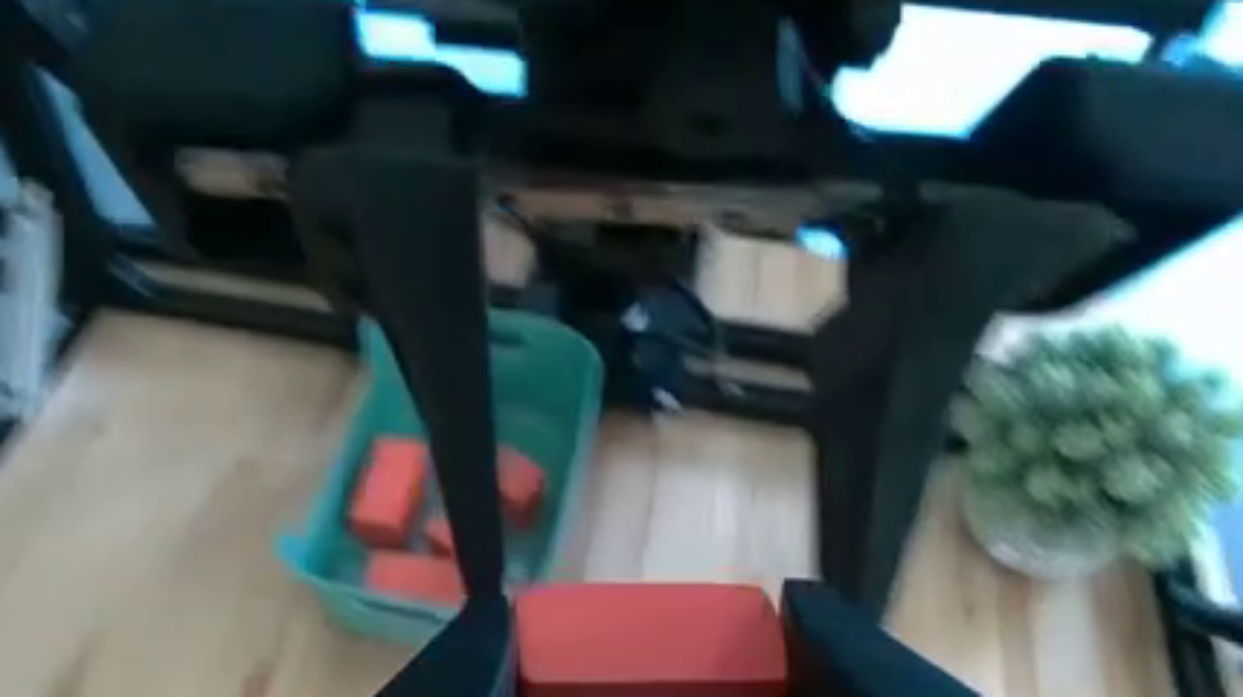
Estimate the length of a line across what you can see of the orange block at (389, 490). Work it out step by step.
Physical size ≈ 7.0 cm
Edges: (369, 545), (409, 439)
Size in the image = √((409 - 369)² + (545 - 439)²) = 113 px
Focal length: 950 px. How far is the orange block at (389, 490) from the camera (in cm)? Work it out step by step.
Distance = focal length × physical size / size in the image = 950 × 7.0 / 113 = 58.8 cm
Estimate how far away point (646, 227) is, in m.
0.173
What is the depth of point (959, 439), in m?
0.588
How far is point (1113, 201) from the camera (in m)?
0.158
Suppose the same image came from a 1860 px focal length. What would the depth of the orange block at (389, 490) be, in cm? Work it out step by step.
Distance = focal length × physical size / size in the image = 1860 × 7.0 / 113 = 115.2 cm
